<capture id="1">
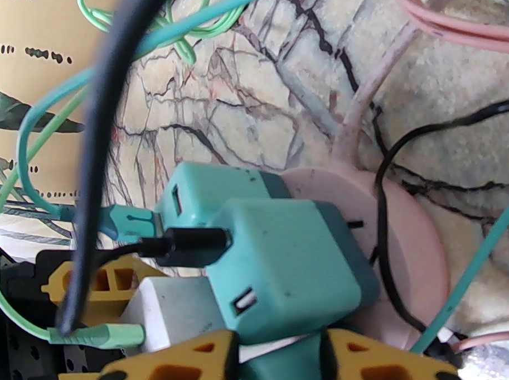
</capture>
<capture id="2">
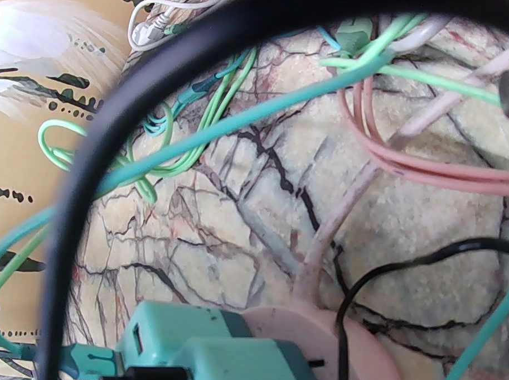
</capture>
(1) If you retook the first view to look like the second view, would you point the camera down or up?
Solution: Up.
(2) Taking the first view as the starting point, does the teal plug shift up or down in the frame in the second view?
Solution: Down.
